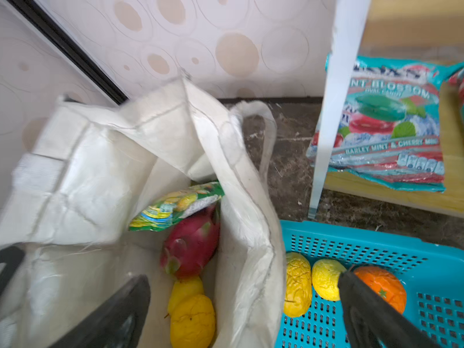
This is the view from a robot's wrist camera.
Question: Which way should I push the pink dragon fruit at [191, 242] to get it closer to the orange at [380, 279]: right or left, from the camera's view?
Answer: Right.

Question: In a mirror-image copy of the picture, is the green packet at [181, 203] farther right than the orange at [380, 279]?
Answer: Yes.

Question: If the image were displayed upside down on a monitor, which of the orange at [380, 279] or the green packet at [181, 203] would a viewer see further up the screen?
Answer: The orange.

